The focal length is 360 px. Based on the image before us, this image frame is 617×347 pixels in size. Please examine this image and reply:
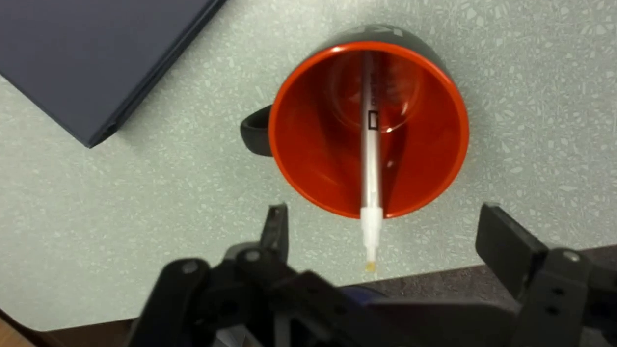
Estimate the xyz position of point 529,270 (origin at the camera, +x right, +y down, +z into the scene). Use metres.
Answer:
(0.075, 0.033, 0.122)

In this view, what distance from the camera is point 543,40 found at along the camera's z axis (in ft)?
0.66

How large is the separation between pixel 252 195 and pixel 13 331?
65.5 centimetres

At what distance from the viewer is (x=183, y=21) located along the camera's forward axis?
0.722ft

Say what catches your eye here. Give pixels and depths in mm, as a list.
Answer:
- white marker [371, 162]: 180 mm

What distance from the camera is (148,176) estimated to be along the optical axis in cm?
32.5

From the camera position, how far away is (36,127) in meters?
0.32

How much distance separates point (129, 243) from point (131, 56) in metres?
0.22

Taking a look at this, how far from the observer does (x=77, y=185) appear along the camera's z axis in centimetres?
35.2

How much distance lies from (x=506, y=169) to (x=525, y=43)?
8.3 cm

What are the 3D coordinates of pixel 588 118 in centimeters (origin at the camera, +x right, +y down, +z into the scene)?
(16.8, -3.3, 21.5)

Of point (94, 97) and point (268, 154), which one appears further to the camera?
point (94, 97)

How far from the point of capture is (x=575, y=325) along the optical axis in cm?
7.9

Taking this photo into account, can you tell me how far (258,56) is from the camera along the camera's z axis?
0.24 metres

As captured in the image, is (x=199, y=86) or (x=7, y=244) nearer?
(x=199, y=86)

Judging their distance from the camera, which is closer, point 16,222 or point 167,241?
point 167,241

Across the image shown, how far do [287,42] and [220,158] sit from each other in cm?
11.3

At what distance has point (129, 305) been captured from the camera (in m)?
0.45
